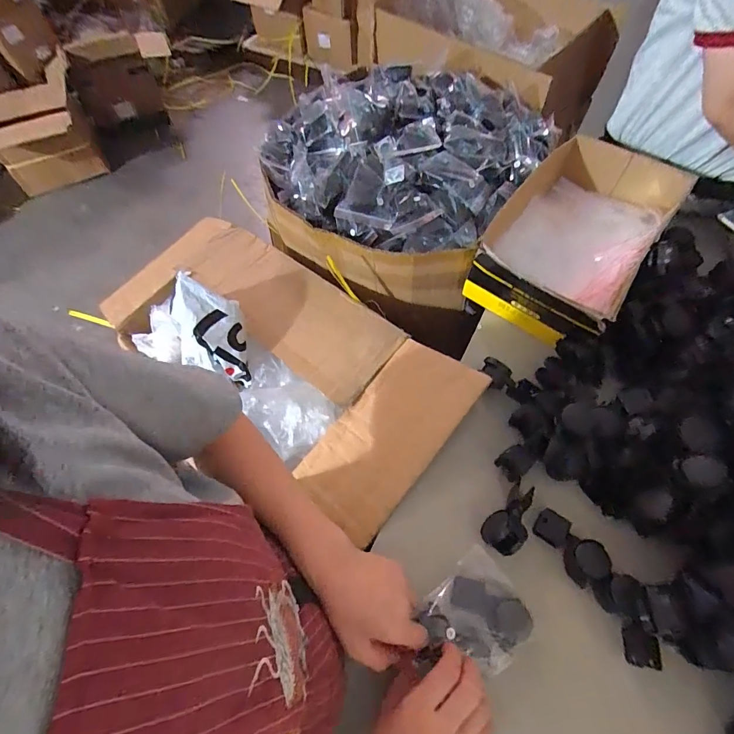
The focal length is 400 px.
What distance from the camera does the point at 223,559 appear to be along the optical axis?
238 mm

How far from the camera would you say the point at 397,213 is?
647mm

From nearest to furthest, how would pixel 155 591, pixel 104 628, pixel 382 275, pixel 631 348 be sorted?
pixel 104 628
pixel 155 591
pixel 631 348
pixel 382 275

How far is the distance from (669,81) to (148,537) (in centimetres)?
92.7

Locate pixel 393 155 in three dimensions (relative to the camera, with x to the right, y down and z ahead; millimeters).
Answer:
(47, -380, 711)

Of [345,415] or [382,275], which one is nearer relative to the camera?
[345,415]

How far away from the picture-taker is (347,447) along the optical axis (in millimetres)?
579

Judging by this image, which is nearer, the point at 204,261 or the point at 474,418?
the point at 474,418

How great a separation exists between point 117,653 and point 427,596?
353 millimetres

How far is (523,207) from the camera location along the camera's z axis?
66.4 cm

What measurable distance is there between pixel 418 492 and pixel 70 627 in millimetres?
409

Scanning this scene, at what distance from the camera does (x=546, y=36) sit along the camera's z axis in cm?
94.6

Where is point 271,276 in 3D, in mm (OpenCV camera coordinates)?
(-181, -172, 752)

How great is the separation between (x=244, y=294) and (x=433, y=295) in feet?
1.140

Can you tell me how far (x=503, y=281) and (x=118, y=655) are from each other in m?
0.569

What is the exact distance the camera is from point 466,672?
1.204 feet

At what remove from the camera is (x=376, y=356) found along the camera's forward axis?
64.0cm

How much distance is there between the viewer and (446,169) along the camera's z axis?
0.685m

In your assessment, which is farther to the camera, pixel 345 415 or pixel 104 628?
pixel 345 415

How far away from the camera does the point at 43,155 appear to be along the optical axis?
1842 millimetres

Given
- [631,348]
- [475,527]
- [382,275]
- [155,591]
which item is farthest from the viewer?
[382,275]

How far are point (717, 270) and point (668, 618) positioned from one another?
1.868 ft

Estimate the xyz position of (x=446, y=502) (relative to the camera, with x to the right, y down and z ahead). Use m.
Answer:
(0.103, 0.175, 0.514)
